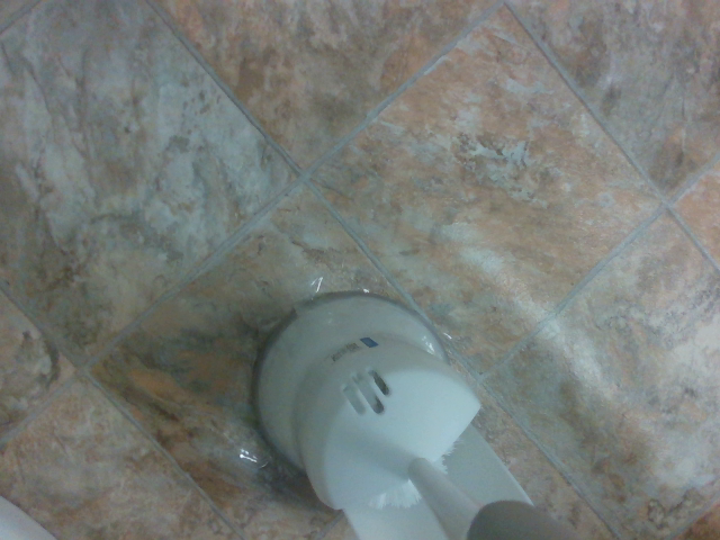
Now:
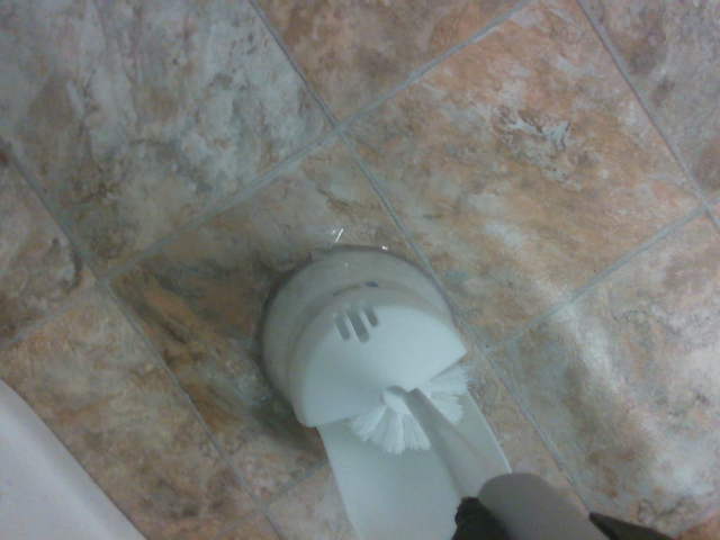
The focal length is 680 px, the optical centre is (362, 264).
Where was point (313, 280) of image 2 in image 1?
[303, 337]
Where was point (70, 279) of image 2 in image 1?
[47, 372]
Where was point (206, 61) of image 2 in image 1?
[159, 127]
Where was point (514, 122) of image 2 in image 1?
[474, 148]
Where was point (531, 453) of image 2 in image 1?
[538, 472]
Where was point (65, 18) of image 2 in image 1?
[4, 102]
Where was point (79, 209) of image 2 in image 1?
[45, 298]
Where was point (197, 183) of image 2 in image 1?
[167, 253]
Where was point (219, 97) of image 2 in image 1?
[178, 160]
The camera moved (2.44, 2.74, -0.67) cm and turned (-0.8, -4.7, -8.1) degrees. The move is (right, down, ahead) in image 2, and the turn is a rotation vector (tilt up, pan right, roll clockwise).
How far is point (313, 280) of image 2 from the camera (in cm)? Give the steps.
Same point in image 1: (303, 337)
Lens distortion: small
Corrected for the turn = (303, 337) rotated by (0.8, 4.7, 8.1) degrees = (350, 322)
Shift in y = 322 - 280 = 42 px
Pixels from centre = 322 - 264 = 58 px
Depth = (focal length * move down - pixels from centre * move ahead) / shift = (680 * 2.74 - 58 * (-0.67)) / 42 = (1863.2 - (-38.86)) / 42 = 1902.06 / 42 = 45.3 cm
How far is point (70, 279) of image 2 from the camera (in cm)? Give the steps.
Same point in image 1: (47, 372)
Lens distortion: small
Corrected for the turn = (47, 372) rotated by (0.8, 4.7, 8.1) degrees = (102, 319)
Shift in y = 319 - 279 = 40 px
Pixels from centre = 319 - 264 = 55 px
Depth = (focal length * move down - pixels from centre * move ahead) / shift = (680 * 2.74 - 55 * (-0.67)) / 40 = (1863.2 - (-36.85)) / 40 = 1900.05 / 40 = 47.5 cm
